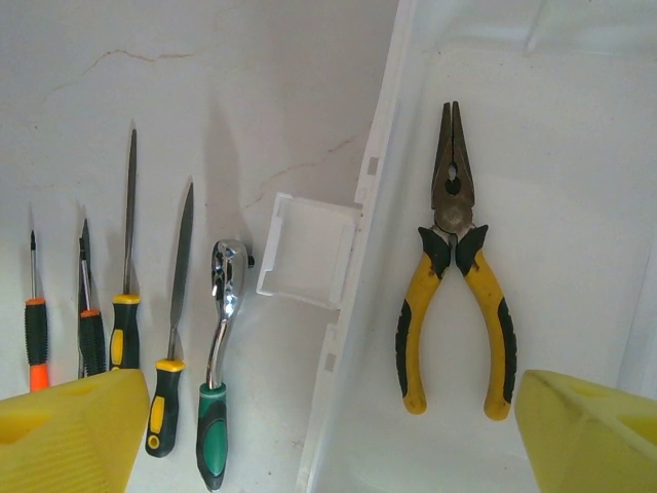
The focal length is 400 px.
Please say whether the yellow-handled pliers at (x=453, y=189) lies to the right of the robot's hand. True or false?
true
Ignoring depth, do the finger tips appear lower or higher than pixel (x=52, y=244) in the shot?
In the shot, the finger tips appear lower than pixel (x=52, y=244).
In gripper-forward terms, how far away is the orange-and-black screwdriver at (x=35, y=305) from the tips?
Close to 16.4 cm.
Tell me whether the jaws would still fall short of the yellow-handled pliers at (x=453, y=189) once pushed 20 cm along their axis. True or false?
false
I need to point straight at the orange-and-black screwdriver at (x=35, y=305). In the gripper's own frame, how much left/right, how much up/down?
To center the orange-and-black screwdriver at (x=35, y=305) on the tool axis, the gripper moves 21.0 cm to the left and 9.3 cm down.
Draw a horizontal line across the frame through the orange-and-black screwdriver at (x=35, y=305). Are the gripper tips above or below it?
In the frame, the gripper tips are below the orange-and-black screwdriver at (x=35, y=305).
